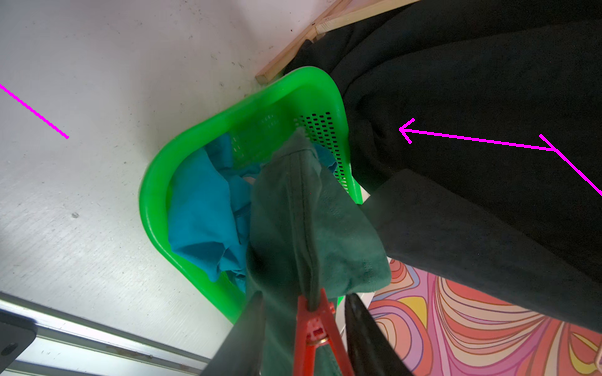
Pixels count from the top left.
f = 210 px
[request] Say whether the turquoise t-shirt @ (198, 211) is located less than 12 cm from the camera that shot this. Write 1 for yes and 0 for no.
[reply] 0
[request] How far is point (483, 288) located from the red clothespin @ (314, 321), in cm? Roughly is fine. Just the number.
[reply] 16
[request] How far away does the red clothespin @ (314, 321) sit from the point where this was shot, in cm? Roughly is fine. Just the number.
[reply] 8
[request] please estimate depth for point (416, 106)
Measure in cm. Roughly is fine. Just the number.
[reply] 28
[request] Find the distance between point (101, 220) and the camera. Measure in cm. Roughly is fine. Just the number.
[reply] 21
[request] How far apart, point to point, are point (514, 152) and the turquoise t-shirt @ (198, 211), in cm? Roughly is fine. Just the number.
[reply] 29
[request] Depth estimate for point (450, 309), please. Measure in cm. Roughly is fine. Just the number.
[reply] 73
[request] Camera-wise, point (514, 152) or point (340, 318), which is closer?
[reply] point (514, 152)
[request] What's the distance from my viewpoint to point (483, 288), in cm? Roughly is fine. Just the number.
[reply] 16
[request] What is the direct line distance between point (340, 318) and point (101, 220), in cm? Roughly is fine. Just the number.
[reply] 45
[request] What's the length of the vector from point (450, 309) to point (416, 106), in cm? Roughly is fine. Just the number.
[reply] 77
